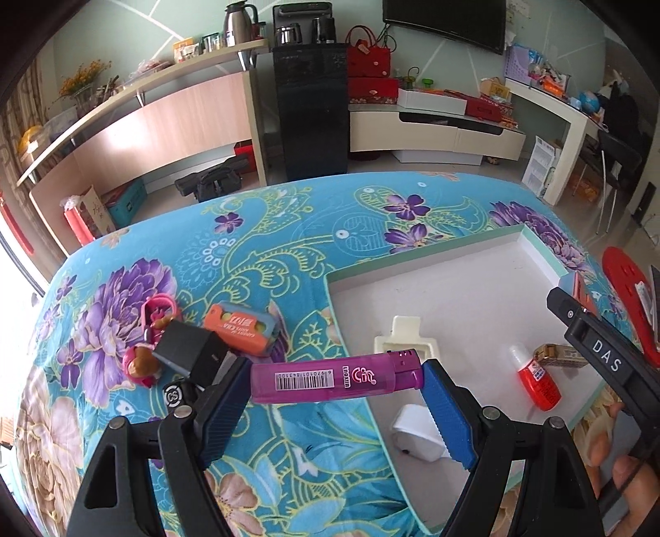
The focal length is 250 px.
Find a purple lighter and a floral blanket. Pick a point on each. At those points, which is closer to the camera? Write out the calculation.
Purple lighter: at (390, 371), depth ≈ 10.7 cm
Floral blanket: at (299, 469), depth ≈ 15.3 cm
Depths: 10.7 < 15.3
Closer to the camera: purple lighter
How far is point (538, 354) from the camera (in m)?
0.182
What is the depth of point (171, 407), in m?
0.155
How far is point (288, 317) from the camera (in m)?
0.239
